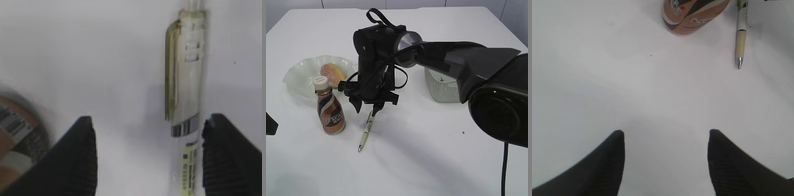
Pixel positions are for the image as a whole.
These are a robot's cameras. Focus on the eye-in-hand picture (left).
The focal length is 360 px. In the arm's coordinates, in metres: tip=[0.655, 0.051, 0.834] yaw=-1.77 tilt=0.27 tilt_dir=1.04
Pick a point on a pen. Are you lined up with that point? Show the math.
Pen: at (185, 100)
Going straight down, the gripper lands at: (164, 88)
Offset right in the picture ≈ 0.009 m
Offset up in the picture ≈ -0.004 m
Picture right, in the arm's axes = (cos(yaw), sin(yaw)) = (cos(-1.77), sin(-1.77)) = (-0.198, -0.980)
Picture up, in the arm's axes = (-sin(yaw), cos(yaw)) = (0.980, -0.198)
Move = offset right × picture right + offset up × picture up = 0.009 × (-0.198, -0.980) + (-0.004) × (0.980, -0.198) = (-0.006, -0.008) m
Target = tip + move = (0.655, 0.051) + (-0.006, -0.008) = (0.649, 0.043) m
Distance to move = √((-0.006)² + (-0.008)²) = 0.010 m
Lined up (within 0.02 m)? 0.010 < 0.02, so yes
